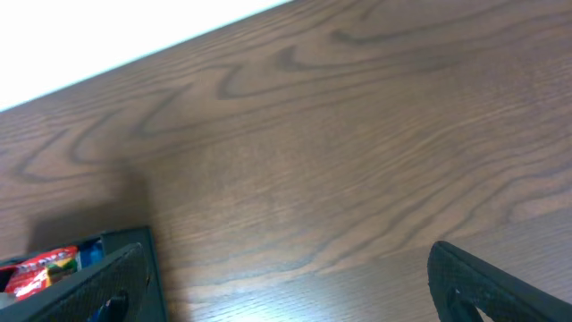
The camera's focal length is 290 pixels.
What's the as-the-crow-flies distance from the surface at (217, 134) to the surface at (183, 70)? 107 mm
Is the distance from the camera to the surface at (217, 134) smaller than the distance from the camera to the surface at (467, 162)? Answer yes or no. no
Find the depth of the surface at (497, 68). 337 mm
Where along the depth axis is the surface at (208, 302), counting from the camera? 358 mm
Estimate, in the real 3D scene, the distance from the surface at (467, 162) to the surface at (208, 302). 352 mm
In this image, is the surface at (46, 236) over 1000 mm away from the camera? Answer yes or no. no
